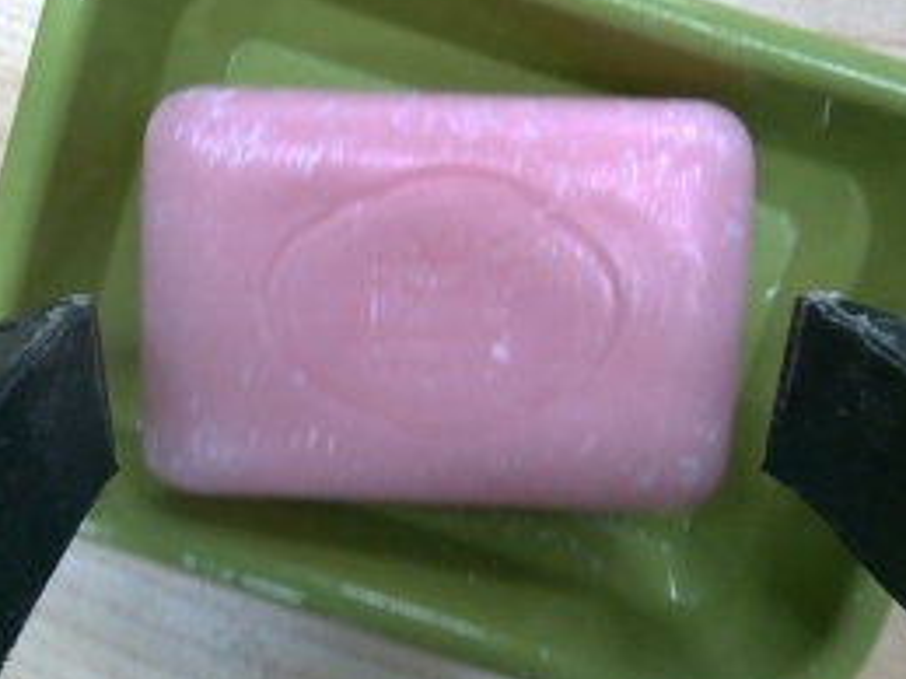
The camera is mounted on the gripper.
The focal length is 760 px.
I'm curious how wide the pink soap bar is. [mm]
48 millimeters
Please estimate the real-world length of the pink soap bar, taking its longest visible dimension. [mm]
71 millimeters
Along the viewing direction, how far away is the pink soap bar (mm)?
88 millimeters
